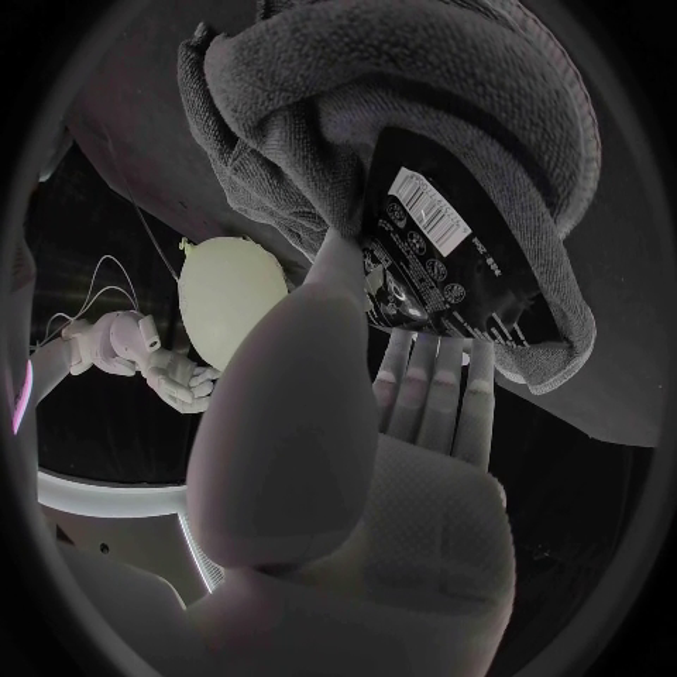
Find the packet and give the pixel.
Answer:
(452, 270)

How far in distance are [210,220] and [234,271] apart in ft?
0.35

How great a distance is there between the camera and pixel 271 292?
0.818ft

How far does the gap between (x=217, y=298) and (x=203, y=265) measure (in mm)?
39

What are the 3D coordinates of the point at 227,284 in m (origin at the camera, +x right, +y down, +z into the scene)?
(-0.140, -0.055, 0.211)

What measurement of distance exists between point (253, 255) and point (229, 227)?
0.199 ft

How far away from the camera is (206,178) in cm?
13.2

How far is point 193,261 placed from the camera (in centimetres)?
19.5

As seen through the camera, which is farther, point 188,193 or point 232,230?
point 232,230

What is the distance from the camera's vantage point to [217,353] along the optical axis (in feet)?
0.76

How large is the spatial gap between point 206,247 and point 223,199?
0.07 m

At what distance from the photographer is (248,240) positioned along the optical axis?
0.24 meters

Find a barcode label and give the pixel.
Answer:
(423, 210)

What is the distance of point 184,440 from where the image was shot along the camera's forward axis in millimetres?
1071

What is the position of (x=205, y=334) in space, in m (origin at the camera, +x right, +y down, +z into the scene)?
(-0.176, -0.005, 0.215)

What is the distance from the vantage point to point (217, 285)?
8.08 inches

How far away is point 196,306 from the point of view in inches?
7.89
